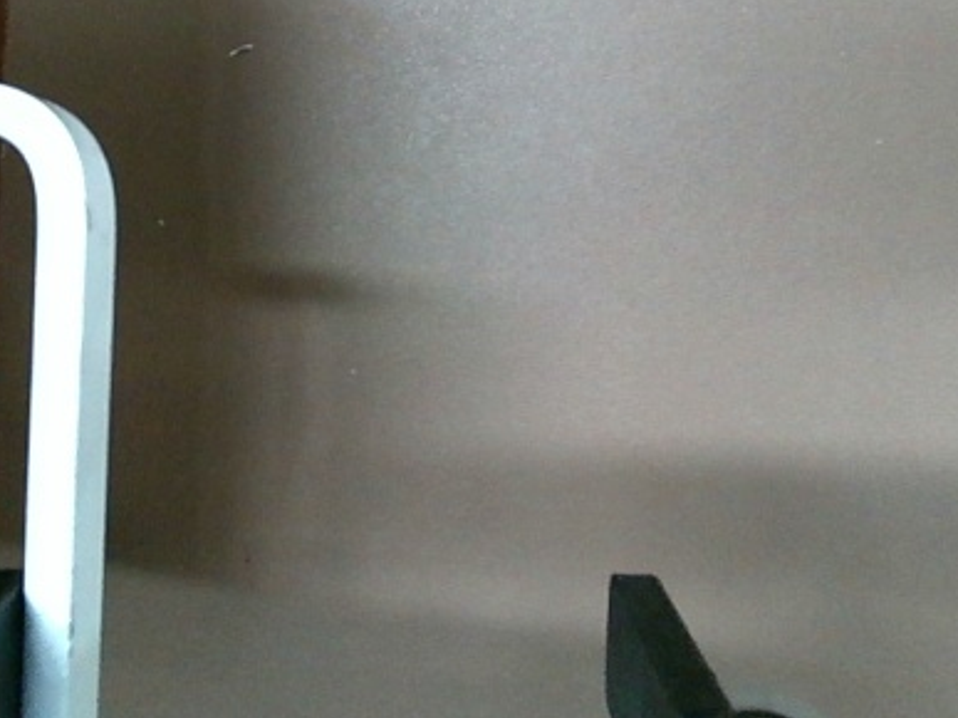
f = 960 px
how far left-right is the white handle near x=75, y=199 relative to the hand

From here, 34 millimeters to the left.

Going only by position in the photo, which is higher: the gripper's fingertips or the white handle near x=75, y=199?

In the photo, the white handle near x=75, y=199 appears higher than the gripper's fingertips.

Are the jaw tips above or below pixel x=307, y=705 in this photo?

In the photo, the jaw tips are above pixel x=307, y=705.

